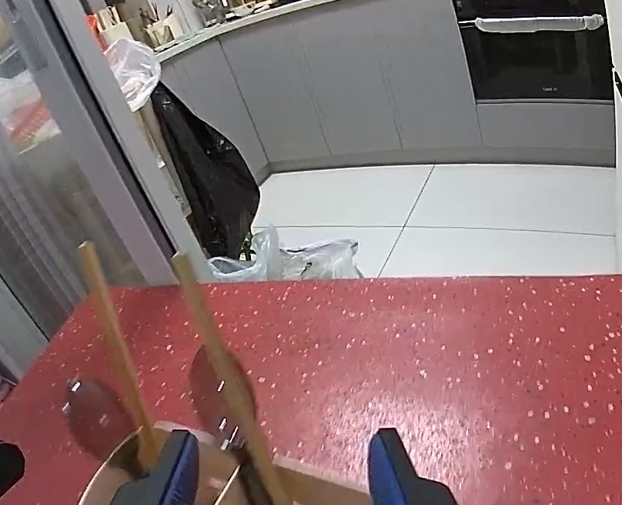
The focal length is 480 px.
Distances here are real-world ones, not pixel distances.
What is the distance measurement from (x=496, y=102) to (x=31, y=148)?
155.2 cm

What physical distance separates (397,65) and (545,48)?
579mm

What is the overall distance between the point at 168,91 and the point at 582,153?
1.488 m

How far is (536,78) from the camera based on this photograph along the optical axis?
1.505m

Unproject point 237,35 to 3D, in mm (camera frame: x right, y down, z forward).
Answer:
(-309, -981, 1952)

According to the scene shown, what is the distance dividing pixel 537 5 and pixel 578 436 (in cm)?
158.1

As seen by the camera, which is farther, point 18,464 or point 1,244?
point 1,244

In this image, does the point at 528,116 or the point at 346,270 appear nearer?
the point at 346,270

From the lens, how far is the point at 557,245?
130.5 centimetres

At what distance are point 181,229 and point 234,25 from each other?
1.629 m

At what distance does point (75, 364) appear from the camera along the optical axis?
53.4cm

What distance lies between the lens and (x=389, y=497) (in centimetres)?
9.0

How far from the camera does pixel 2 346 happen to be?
3.556 ft

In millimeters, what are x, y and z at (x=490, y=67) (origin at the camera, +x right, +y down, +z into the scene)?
(660, -699, 1569)

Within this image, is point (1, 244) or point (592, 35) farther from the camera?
point (592, 35)

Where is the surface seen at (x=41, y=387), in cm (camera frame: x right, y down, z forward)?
(-34.1, 16.2, 51.3)

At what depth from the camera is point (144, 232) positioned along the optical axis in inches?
22.89

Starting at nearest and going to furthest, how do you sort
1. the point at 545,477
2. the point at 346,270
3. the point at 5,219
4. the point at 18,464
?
the point at 18,464
the point at 545,477
the point at 5,219
the point at 346,270

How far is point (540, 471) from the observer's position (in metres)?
0.262

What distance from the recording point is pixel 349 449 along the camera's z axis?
32.7 cm

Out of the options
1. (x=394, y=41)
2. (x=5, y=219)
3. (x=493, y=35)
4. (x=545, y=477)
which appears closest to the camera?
(x=545, y=477)

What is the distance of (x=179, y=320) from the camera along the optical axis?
54.1 cm

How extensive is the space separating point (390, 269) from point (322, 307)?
998 millimetres
